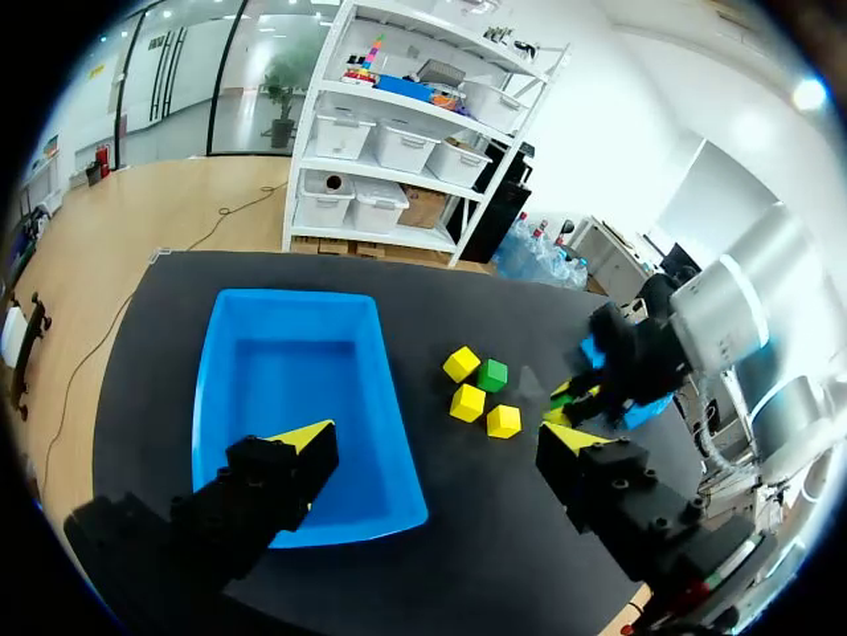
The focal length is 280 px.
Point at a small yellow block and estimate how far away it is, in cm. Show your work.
Location: (459, 365)
Edges: (449, 375), (471, 353)
Size in pixels = sqrt((471 - 449)^2 + (375 - 353)^2) = 31 px
True size ≈ 4.0 cm
Distance from the camera = focal length * true size / size in pixels = 280 * 4.0 / 31 = 36.1 cm
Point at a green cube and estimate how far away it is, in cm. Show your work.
Location: (492, 378)
Edges: (492, 359), (492, 392)
Size in pixels = 392 - 359 = 33 px
True size ≈ 4.4 cm
Distance from the camera = focal length * true size / size in pixels = 280 * 4.4 / 33 = 37.3 cm
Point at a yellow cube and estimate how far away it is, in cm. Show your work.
Location: (469, 400)
Edges: (462, 419), (474, 387)
Size in pixels = sqrt((474 - 462)^2 + (419 - 387)^2) = 34 px
True size ≈ 4.1 cm
Distance from the camera = focal length * true size / size in pixels = 280 * 4.1 / 34 = 33.8 cm
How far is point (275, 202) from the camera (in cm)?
159.3
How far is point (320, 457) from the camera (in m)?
0.09
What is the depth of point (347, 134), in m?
1.06
